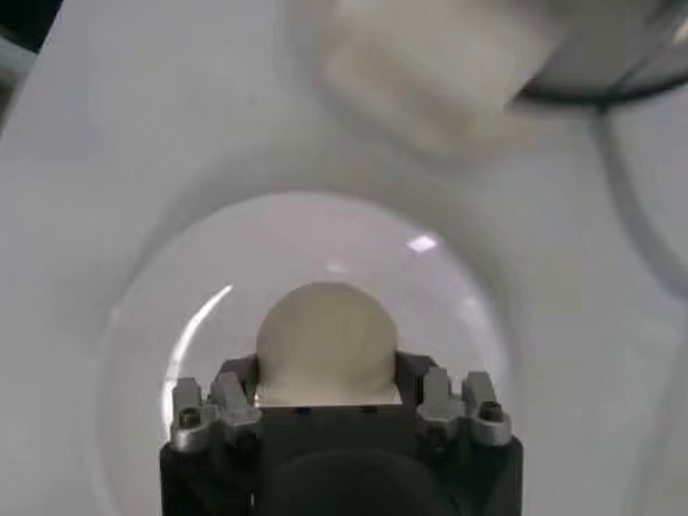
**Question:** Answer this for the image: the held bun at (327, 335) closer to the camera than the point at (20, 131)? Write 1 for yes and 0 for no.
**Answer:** 1

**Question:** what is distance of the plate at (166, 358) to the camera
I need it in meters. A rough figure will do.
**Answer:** roughly 0.33 m

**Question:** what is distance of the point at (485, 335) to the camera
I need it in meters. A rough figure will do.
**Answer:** roughly 0.37 m

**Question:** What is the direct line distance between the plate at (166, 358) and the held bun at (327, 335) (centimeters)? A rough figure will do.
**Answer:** roughly 16 cm

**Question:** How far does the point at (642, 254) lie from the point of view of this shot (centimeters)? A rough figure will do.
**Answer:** roughly 43 cm

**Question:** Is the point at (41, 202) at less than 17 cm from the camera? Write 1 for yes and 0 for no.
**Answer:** 0

